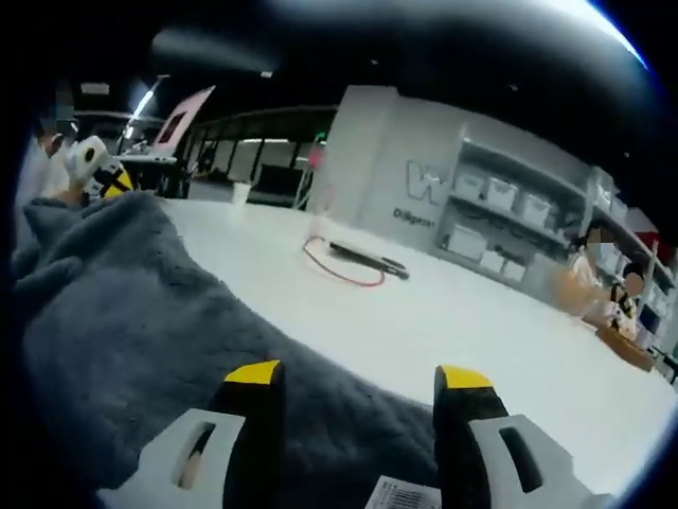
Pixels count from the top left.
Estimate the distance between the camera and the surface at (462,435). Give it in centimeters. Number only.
4.9
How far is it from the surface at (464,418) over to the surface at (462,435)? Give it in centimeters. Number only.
0.7
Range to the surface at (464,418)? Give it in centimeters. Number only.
5.4
